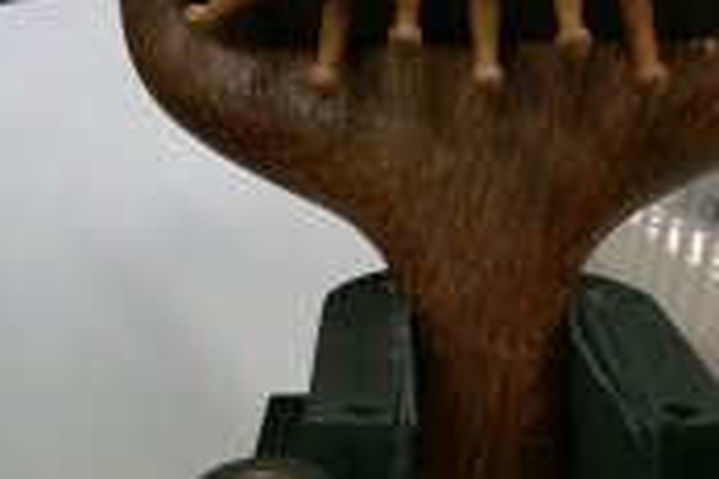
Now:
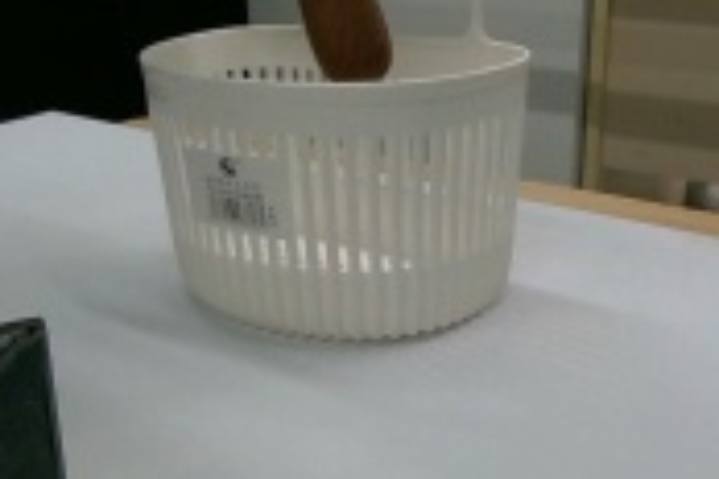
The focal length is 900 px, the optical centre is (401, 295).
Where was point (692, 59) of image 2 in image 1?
out of view
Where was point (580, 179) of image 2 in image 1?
out of view
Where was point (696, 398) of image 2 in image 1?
out of view
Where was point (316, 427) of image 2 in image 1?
out of view
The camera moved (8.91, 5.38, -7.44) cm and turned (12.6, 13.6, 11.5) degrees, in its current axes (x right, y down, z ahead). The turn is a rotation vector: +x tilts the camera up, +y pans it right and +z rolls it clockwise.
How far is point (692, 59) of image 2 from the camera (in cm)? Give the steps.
In image 1: out of view, so can't triangulate
Depth by eye ≈ 143.5 cm
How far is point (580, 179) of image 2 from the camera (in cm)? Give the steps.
In image 1: out of view, so can't triangulate
Depth by eye ≈ 160.2 cm
